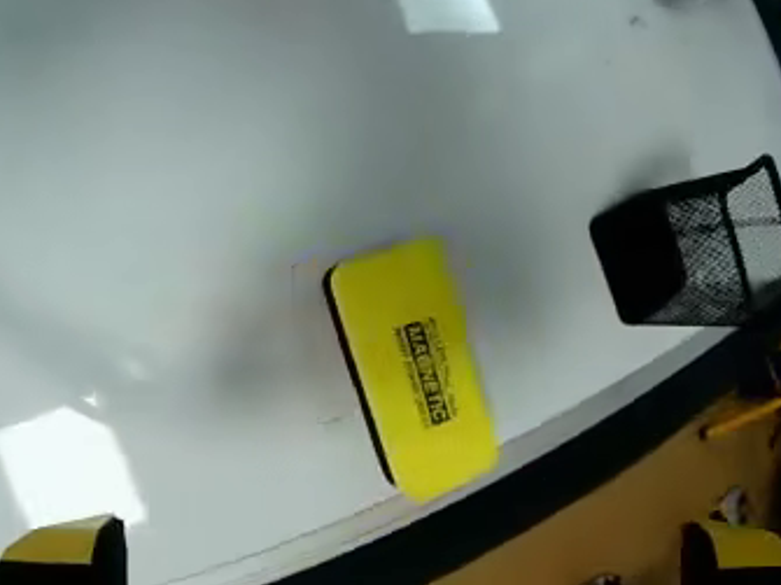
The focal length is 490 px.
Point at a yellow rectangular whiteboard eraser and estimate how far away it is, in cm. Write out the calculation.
Pixel: (395, 299)
Edges: (379, 252), (452, 488)
Apparent size = √((452 - 379)² + (488 - 252)²) = 247 px
Physical size ≈ 10.8 cm
Distance from the camera = focal length × physical size / apparent size = 490 × 10.8 / 247 = 21.4 cm
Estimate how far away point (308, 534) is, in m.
0.213
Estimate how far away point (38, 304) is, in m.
0.168
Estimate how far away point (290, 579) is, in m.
0.213
